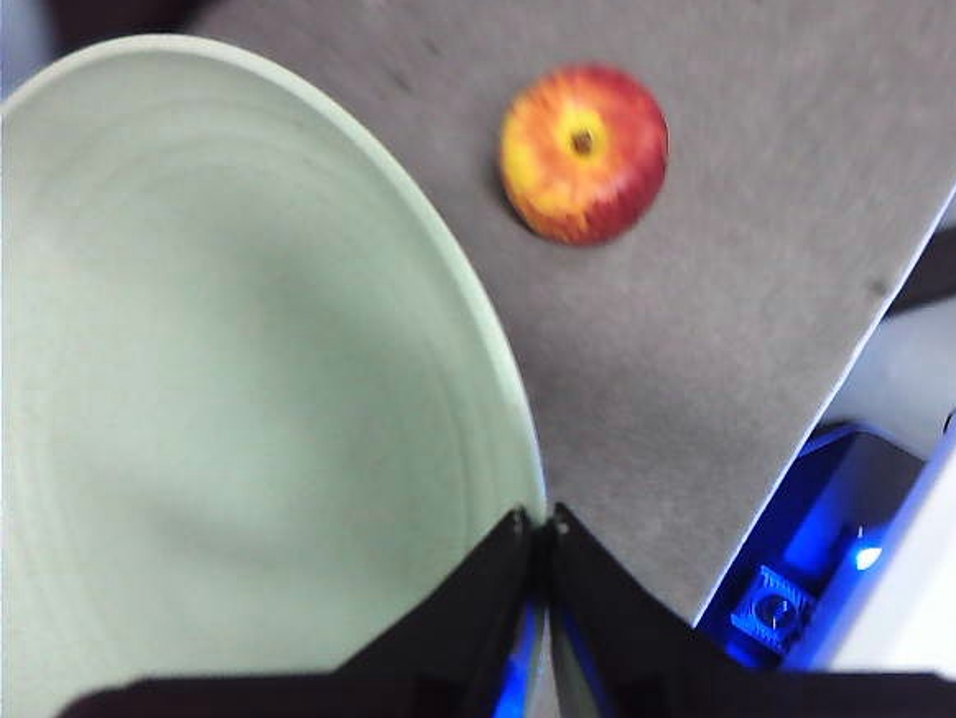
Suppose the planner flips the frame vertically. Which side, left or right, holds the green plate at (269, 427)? left
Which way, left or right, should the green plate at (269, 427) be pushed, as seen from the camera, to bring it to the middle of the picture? right
